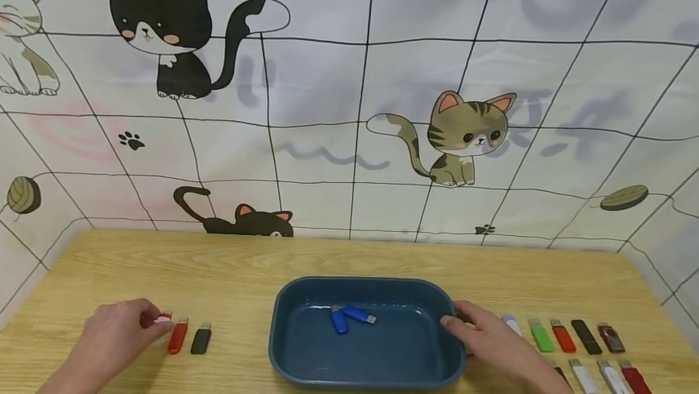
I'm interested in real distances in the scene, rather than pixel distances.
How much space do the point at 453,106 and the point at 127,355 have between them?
19.99 inches

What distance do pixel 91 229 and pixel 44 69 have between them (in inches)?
13.39

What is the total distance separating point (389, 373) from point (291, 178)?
332mm

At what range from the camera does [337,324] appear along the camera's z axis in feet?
1.780

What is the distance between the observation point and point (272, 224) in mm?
669

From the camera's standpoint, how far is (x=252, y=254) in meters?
0.657

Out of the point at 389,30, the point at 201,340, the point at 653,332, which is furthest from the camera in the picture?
the point at 653,332

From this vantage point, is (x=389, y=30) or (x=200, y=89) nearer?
(x=389, y=30)

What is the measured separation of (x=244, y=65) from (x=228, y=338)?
40.6 cm

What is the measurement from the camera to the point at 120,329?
407 mm

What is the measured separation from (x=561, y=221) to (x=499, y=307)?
0.635 ft

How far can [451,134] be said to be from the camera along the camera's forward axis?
0.527 metres

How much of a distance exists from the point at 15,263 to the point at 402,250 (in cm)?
59.6

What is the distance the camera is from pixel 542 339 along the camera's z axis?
54.5cm

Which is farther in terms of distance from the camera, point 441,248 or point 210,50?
point 441,248

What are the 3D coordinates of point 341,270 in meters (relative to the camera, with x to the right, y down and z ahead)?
(-0.013, 0.136, 0.633)

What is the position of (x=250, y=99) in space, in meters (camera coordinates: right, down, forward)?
(-0.125, -0.136, 0.481)

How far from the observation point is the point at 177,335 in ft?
1.698

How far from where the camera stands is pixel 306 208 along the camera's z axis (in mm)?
637

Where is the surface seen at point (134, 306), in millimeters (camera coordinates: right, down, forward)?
(-257, 145, 437)

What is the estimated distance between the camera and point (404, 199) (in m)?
0.622

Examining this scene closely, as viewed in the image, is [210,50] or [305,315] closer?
[210,50]

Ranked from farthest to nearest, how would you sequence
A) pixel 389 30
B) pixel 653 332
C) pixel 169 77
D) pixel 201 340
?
pixel 653 332 → pixel 201 340 → pixel 169 77 → pixel 389 30
